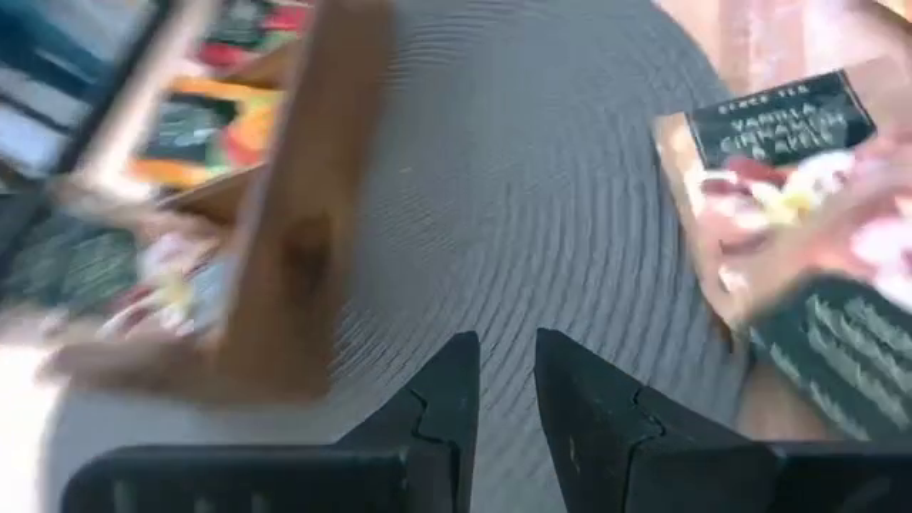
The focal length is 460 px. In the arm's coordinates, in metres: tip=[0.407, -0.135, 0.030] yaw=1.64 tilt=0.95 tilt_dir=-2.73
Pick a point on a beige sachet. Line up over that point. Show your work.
Beige sachet: pixel (798, 185)
Going straight down, the gripper lands at: (544, 379)
Gap right in the image ≈ 0.078 m
Gap up in the image ≈ 0.044 m
Image right, in the arm's axes = (cos(yaw), sin(yaw)) = (cos(1.64), sin(1.64)) = (-0.069, 0.998)
Image up, in the arm's axes = (-sin(yaw), cos(yaw)) = (-0.998, -0.069)
Move = gap right × image right + gap up × image up = 0.078 × (-0.069, 0.998) + 0.044 × (-0.998, -0.069) = (-0.049, 0.075) m
Goal = tip + move = (0.407, -0.135) + (-0.049, 0.075) = (0.358, -0.060) m
Distance to move = √((-0.049)² + 0.075²) = 0.090 m
Lined up already (within 0.02 m)? 0.090 ≥ 0.02, so no
